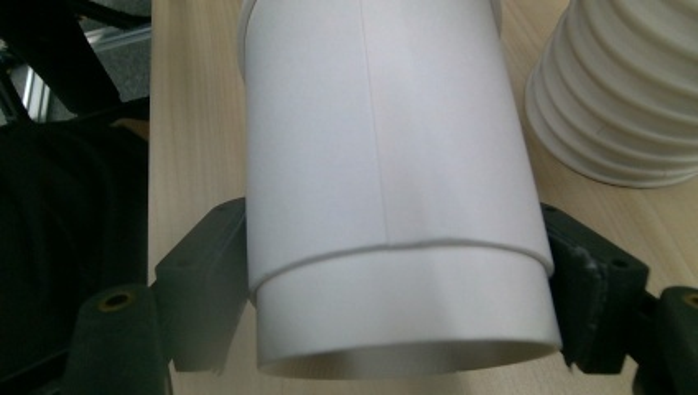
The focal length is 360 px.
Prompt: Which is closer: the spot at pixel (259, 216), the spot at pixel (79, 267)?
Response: The spot at pixel (259, 216)

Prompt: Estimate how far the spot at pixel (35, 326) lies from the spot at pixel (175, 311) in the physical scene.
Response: 0.176m

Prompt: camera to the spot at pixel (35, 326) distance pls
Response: 0.176m

